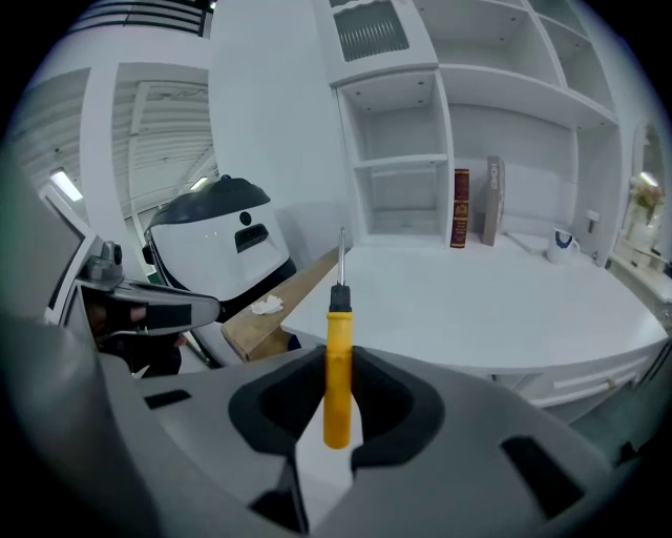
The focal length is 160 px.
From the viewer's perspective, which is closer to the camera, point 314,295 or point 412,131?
point 314,295

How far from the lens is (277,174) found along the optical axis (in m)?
0.800

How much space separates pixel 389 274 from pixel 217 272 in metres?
0.537

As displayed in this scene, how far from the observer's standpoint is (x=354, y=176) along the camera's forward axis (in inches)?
16.79

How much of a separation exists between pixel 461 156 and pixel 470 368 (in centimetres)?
69.4

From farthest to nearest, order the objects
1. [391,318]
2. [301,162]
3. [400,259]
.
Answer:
[301,162], [400,259], [391,318]

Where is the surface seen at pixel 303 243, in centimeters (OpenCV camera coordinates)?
(-21.1, -16.0, 95.4)

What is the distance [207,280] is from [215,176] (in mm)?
5452

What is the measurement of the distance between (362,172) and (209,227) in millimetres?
540

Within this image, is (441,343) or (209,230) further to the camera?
(209,230)

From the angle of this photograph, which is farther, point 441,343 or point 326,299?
point 326,299

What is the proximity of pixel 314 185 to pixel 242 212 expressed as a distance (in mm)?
390

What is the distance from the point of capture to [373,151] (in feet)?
1.820

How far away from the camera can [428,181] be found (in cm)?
52.4

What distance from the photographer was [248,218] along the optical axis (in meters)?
0.556

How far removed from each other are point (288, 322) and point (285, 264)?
564mm

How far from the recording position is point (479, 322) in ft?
0.600

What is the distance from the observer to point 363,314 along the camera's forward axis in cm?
24.5

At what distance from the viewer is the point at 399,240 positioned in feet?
1.655

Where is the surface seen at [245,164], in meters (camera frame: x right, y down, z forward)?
(-0.621, -0.699, 0.856)

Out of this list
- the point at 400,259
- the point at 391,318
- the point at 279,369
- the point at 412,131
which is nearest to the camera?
the point at 279,369

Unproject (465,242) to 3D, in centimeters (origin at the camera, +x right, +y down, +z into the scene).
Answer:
(42.0, -8.9, 43.8)

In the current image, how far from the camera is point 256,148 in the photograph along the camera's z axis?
2.516 ft
